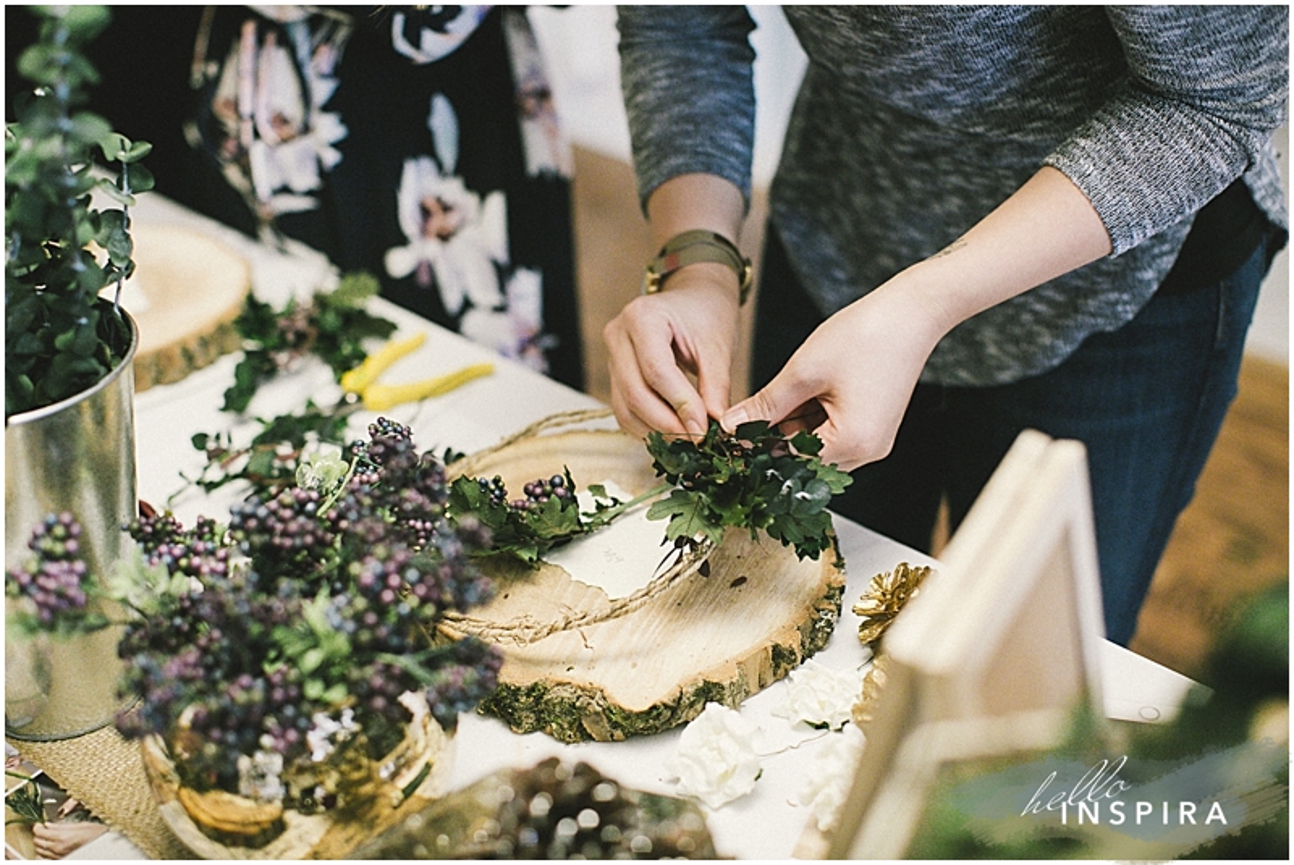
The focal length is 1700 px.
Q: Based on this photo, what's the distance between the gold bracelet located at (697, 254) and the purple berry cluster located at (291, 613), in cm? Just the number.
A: 46.7
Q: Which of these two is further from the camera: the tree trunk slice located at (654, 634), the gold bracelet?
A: gold bracelet
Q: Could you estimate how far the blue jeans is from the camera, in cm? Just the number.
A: 118.6
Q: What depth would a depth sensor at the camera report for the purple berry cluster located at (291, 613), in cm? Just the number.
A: 78.8
